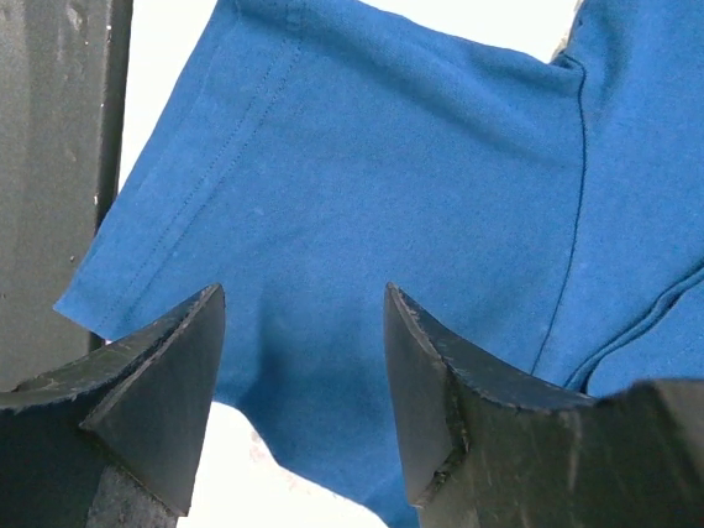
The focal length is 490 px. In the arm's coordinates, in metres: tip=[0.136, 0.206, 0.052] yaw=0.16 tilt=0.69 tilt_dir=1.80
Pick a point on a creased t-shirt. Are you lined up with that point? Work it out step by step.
Creased t-shirt: at (340, 150)
Going straight down, the gripper lands at: (313, 265)
Gap right in the image ≈ 0.010 m
Gap up in the image ≈ 0.044 m
Image right, in the arm's axes = (cos(yaw), sin(yaw)) = (cos(0.16), sin(0.16)) = (0.987, 0.159)
Image up, in the arm's axes = (-sin(yaw), cos(yaw)) = (-0.159, 0.987)
Move = gap right × image right + gap up × image up = 0.010 × (0.987, 0.159) + 0.044 × (-0.159, 0.987) = (0.003, 0.045) m
Target = tip + move = (0.136, 0.206) + (0.003, 0.045) = (0.139, 0.251) m
Length of the move = √(0.003² + 0.045²) = 0.045 m
Lined up (within 0.02 m)? 0.045 ≥ 0.02, so no
